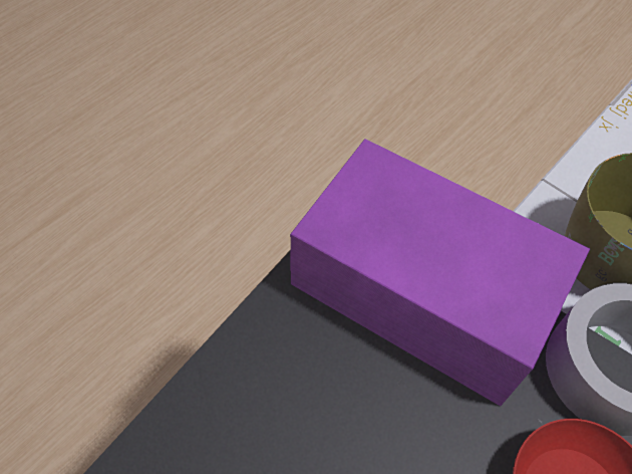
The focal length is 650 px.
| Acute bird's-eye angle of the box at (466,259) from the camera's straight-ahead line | 60° |
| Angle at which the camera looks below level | 58° |
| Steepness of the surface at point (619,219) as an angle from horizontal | 1° |
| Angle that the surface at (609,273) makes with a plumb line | 6° |
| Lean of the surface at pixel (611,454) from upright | 31° |
